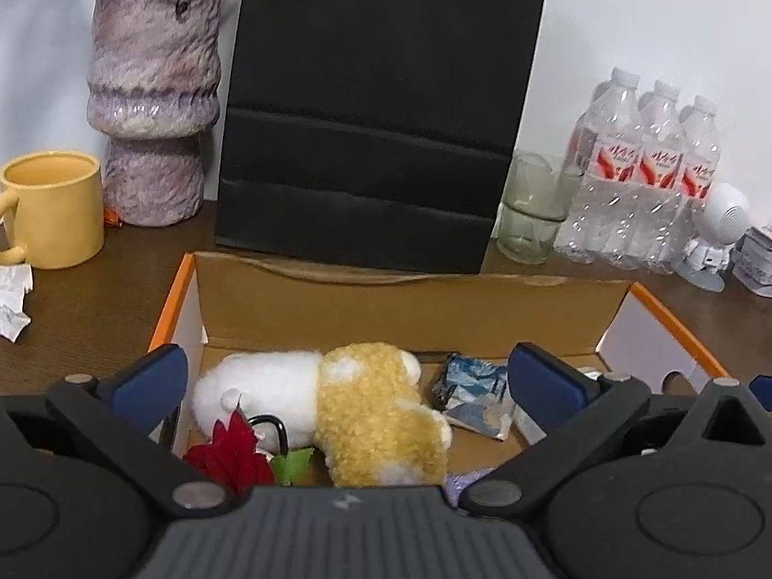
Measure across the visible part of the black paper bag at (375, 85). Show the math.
Real size ≈ 25.7 cm
Opposite edges: (231, 62), (523, 110)
Size in pixels = sqrt((523 - 231)^2 + (110 - 62)^2) = 296 px
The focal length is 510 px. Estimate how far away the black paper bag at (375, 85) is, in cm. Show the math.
Depth = focal length * real size / size in pixels = 510 * 25.7 / 296 = 44.3 cm
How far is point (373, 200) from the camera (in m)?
0.459
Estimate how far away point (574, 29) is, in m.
0.500
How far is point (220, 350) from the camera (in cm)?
33.0
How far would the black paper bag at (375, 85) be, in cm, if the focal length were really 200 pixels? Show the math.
Depth = focal length * real size / size in pixels = 200 * 25.7 / 296 = 17.4 cm
